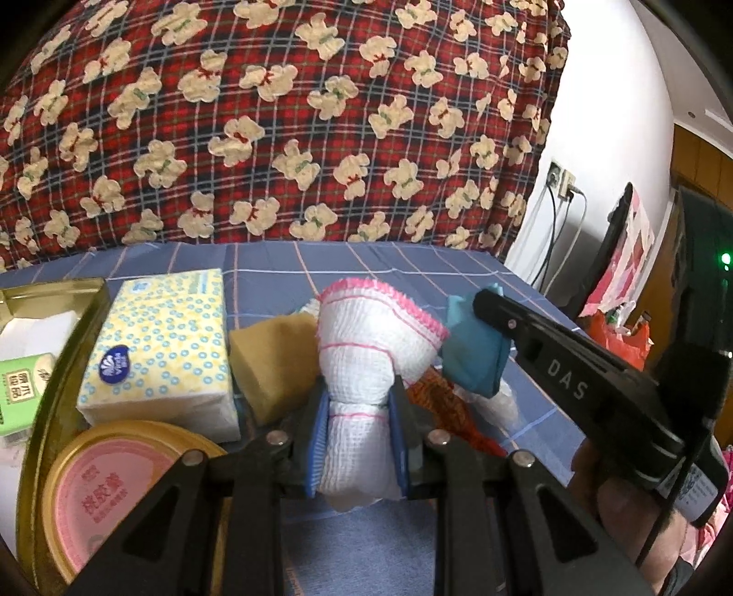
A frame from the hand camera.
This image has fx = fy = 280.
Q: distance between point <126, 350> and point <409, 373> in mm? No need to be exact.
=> 151
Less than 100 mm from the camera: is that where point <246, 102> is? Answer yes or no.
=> no
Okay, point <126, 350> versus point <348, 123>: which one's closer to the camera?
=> point <126, 350>
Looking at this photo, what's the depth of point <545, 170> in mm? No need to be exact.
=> 548
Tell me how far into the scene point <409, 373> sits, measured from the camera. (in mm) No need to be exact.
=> 121
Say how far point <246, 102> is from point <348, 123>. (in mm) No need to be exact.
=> 154
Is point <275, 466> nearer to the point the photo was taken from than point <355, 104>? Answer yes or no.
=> yes
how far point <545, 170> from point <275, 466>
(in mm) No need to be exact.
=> 824
